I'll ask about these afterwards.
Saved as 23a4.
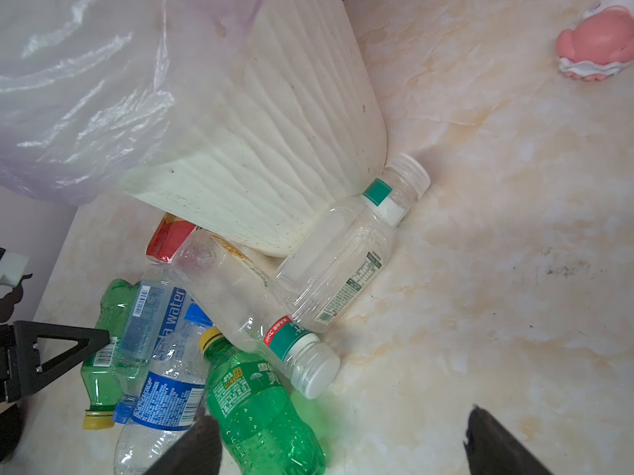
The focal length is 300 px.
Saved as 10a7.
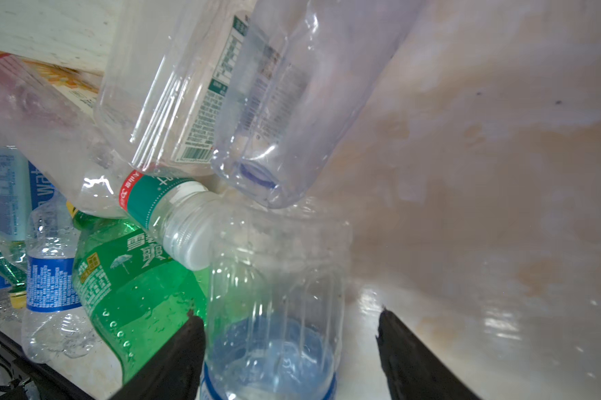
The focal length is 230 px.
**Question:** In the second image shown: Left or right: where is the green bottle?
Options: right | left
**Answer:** left

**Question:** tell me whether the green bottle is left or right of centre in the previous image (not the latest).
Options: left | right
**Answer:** left

